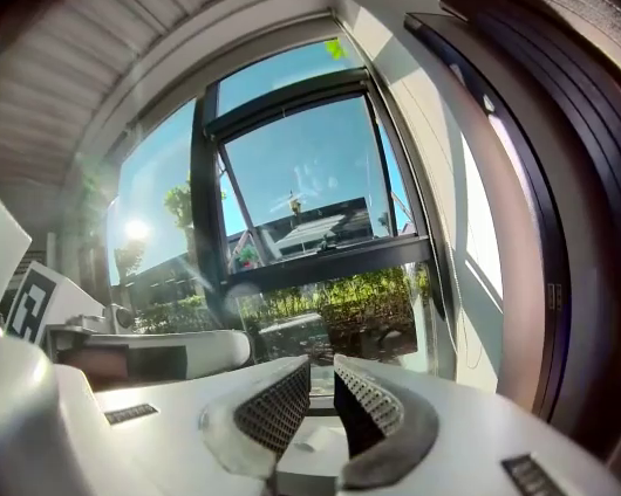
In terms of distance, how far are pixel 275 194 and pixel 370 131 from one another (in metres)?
0.595

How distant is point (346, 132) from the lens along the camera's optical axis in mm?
820

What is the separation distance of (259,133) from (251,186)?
0.294 meters

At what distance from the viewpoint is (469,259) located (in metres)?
0.376

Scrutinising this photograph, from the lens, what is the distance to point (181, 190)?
2.689ft

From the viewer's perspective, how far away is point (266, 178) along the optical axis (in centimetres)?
94.5

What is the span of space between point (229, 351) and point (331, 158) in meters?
0.945

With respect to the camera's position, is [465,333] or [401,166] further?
[401,166]

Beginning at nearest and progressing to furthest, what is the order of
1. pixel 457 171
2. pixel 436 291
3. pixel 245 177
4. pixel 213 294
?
pixel 457 171 → pixel 436 291 → pixel 213 294 → pixel 245 177

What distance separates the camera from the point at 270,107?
29.83 inches

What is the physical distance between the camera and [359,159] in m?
0.844

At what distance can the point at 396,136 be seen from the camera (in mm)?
594

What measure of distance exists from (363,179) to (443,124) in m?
0.520

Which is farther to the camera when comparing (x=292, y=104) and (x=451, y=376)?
(x=292, y=104)

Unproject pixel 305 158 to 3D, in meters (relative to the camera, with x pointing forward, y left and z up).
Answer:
(0.888, 0.032, 0.469)

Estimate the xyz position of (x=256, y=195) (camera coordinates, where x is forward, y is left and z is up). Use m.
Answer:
(0.979, 0.307, 0.296)

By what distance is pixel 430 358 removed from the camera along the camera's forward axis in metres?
0.660

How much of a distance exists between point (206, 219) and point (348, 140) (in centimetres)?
78.4

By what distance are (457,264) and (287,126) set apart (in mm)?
987

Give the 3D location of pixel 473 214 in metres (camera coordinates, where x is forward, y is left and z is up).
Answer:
(0.330, -0.391, 0.092)

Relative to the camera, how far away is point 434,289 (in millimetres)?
573

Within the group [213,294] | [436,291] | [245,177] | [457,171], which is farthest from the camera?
[245,177]

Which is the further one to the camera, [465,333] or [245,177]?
[245,177]
